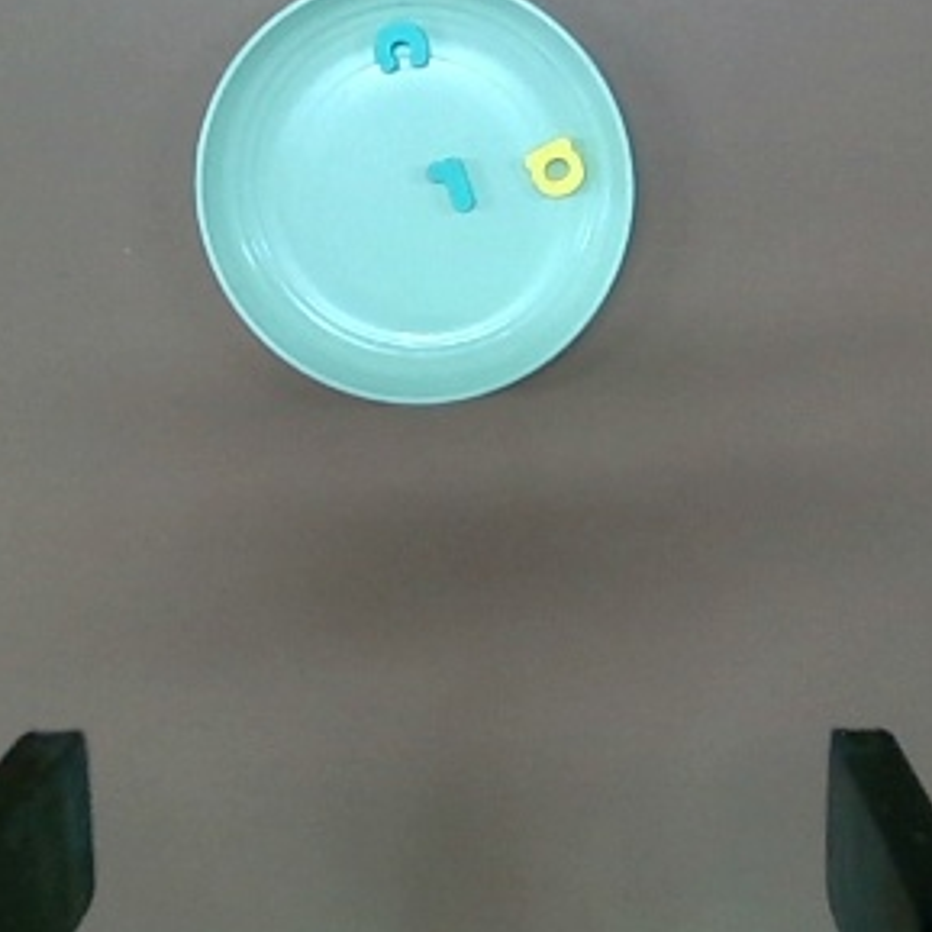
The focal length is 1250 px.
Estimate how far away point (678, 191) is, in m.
0.593
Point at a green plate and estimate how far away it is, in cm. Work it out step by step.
Location: (414, 159)
Endpoints: (198, 185), (633, 185)
Apparent size = 633 − 198 = 435 px
Physical size ≈ 19.8 cm
Depth = focal length × physical size ÷ apparent size = 1250 × 19.8 ÷ 435 = 56.9 cm
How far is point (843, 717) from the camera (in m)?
0.645
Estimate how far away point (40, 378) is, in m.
0.607
